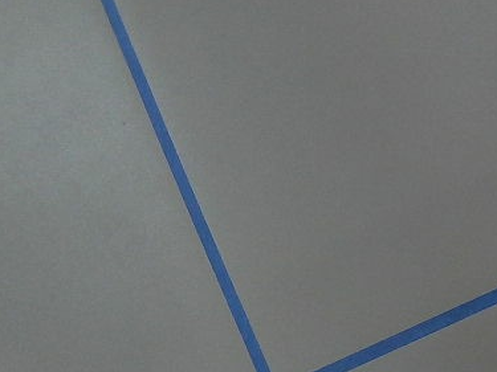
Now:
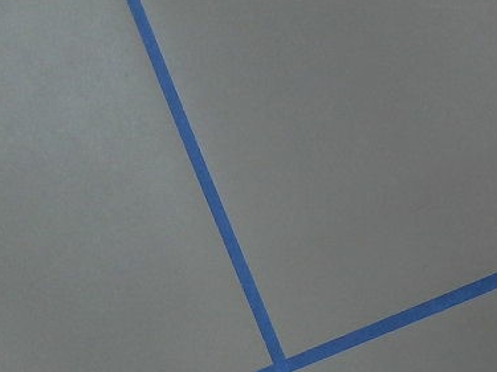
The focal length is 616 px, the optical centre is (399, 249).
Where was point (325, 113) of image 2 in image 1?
[309, 153]
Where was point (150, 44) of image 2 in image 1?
[145, 94]
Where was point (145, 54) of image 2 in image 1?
[140, 104]
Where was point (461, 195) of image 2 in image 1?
[439, 226]
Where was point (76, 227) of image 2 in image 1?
[77, 267]
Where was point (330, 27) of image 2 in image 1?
[312, 73]
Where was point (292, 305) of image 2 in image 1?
[282, 335]
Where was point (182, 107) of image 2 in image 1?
[175, 152]
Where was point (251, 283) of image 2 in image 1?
[243, 316]
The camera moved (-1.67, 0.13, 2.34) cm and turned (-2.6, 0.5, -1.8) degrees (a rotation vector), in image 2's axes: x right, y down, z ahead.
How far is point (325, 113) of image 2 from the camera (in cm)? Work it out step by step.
Match in image 1: (309, 153)
Lens distortion: small
Corrected for the turn = (309, 153) rotated by (2.6, -0.5, 1.8) degrees = (306, 121)
Parallax in x = 306 - 325 = -19 px
Pixels from centre = 306 - 399 = -93 px
Depth = (focal length * move right - pixels from centre * move ahead) / parallax = (616 * (-1.67) - (-93) * 2.34) / (-19) = (-1028.72 - (-217.62)) / (-19) = -811.1 / (-19) = 42.7 cm
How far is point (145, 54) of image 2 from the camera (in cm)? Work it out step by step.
Match in image 1: (140, 104)
Lens distortion: small
Corrected for the turn = (140, 104) rotated by (2.6, -0.5, 1.8) degrees = (136, 65)
Parallax in y = 65 - 54 = 11 px
Pixels from centre = 65 - 249 = -184 px
Depth = (focal length * move down - pixels from centre * move ahead) / parallax = (616 * 0.13 - (-184) * 2.34) / 11 = (80.08 - (-430.56)) / 11 = 510.64 / 11 = 46.4 cm
